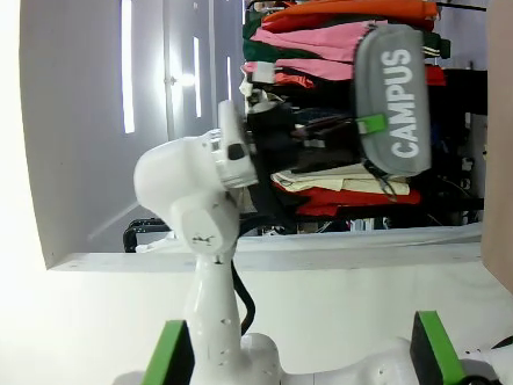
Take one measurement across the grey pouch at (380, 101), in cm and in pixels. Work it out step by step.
Actual size ≈ 10.0 cm
Edge pixels: (353, 104), (427, 98)
Size in the image = √((427 - 353)² + (104 - 98)²) = 74 px
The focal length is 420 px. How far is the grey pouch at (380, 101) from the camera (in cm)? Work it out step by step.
Depth = focal length × actual size / size in the image = 420 × 10.0 / 74 = 56.8 cm
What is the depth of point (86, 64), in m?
2.34
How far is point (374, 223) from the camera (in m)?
2.54
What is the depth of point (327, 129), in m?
0.54
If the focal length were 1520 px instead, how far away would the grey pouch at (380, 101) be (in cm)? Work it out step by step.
Depth = focal length × actual size / size in the image = 1520 × 10.0 / 74 = 205.4 cm
